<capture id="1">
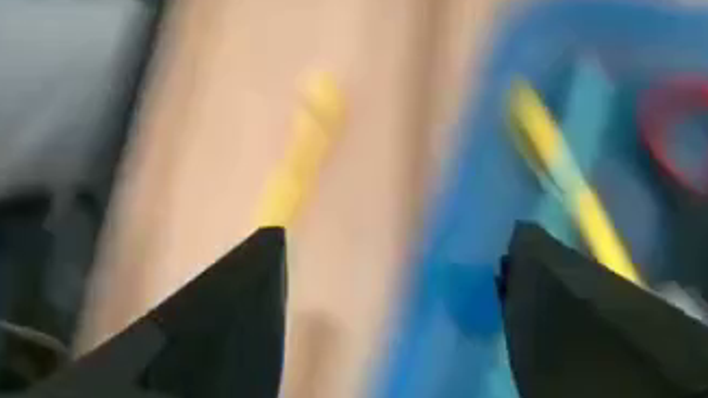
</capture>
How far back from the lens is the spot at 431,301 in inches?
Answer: 10.8
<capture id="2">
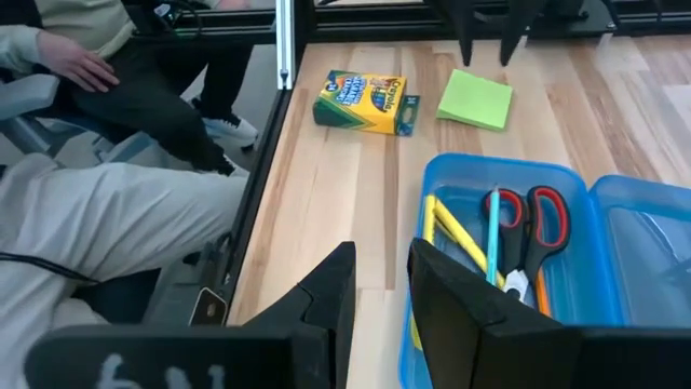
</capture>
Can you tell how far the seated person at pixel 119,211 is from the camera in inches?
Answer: 24.4
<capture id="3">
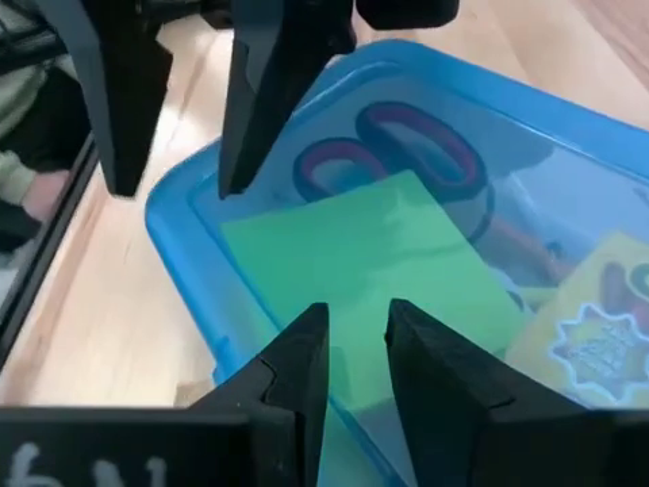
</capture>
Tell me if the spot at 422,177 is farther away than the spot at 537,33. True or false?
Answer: False.
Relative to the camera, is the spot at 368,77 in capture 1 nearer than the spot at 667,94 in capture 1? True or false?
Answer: False.
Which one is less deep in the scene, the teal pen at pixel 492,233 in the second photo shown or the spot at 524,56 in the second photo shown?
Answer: teal pen at pixel 492,233 in the second photo shown
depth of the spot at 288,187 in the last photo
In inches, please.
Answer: 6.7
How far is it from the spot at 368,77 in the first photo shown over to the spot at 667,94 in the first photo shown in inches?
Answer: 4.8
